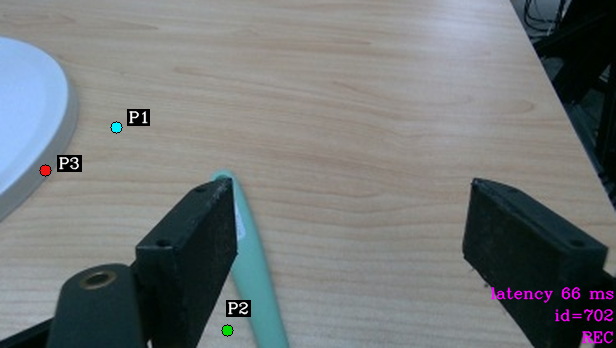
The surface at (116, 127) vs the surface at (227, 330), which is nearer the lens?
the surface at (227, 330)
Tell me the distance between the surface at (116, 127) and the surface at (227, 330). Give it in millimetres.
146 millimetres
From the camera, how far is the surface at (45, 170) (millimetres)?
194 millimetres
